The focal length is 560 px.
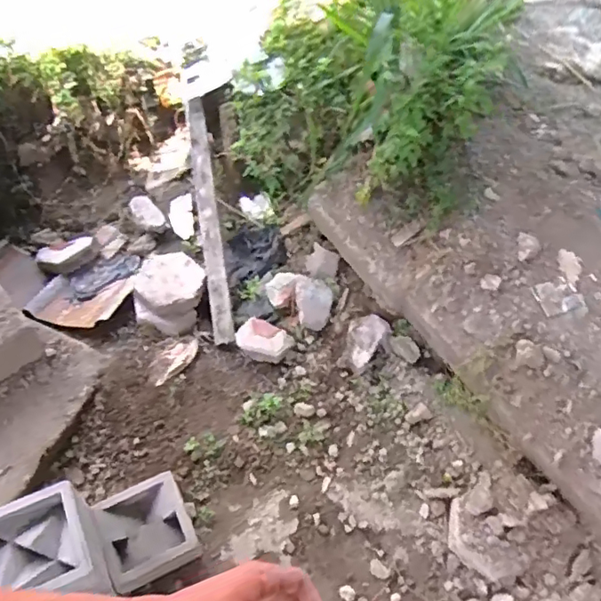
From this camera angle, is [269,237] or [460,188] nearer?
[460,188]

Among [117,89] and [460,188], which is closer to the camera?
[460,188]

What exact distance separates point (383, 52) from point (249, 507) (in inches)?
47.17

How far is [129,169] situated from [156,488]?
1129 mm

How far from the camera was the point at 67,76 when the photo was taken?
68.22 inches

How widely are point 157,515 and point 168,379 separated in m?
0.378

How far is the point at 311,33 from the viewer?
170.9 cm

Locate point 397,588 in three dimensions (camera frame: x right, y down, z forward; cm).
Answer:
(23.6, 69.6, 135.8)

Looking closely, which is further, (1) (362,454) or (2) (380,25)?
(1) (362,454)

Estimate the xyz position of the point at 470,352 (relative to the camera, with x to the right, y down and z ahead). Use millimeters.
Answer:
(429, 131, 1415)

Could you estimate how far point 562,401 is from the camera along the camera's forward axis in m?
1.316

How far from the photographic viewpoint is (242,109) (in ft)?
5.737

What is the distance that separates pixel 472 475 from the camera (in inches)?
56.51

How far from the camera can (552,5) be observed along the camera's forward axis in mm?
1978

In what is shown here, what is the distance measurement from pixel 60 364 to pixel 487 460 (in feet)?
3.793

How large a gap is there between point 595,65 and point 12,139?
201.8 centimetres

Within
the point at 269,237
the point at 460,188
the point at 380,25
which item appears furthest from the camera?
the point at 269,237

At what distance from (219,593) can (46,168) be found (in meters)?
1.777

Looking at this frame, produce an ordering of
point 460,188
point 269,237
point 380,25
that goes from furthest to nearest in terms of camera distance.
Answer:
1. point 269,237
2. point 460,188
3. point 380,25

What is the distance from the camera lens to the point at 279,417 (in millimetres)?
1562

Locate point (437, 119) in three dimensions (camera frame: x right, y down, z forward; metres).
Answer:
(0.383, -0.504, 1.564)

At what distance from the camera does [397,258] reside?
150.4 cm

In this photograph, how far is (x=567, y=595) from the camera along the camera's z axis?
1.312 metres
